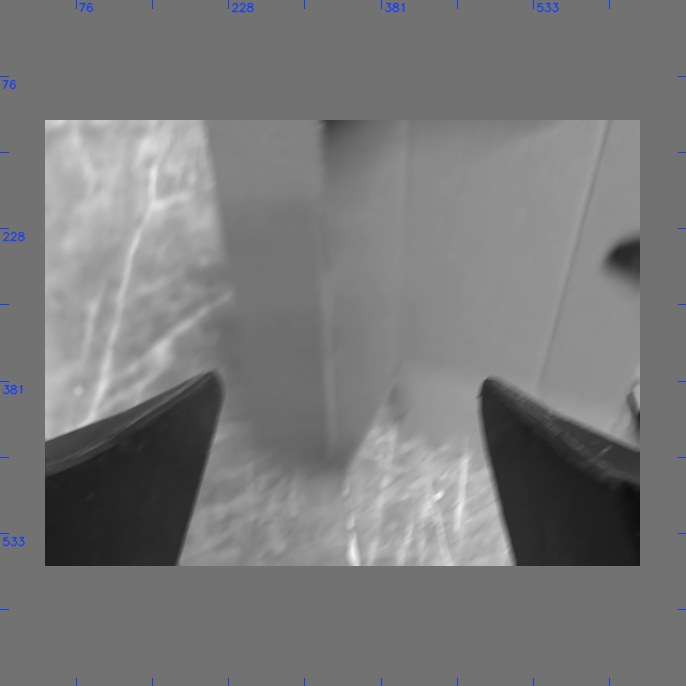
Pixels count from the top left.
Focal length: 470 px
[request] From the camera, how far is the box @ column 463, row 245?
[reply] 24.4 cm.
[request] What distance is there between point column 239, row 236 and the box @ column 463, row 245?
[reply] 12.8 cm.
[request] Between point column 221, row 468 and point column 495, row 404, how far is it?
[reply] 20.3 cm.
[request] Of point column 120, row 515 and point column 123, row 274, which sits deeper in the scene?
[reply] Point column 123, row 274.
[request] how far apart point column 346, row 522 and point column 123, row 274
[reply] 21.4 cm.
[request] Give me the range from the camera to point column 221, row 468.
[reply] 28.6 cm.
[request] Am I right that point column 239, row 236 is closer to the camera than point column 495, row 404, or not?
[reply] No.
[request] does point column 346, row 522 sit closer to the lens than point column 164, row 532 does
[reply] No.
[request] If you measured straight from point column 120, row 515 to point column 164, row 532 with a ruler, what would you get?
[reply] 2.2 cm.
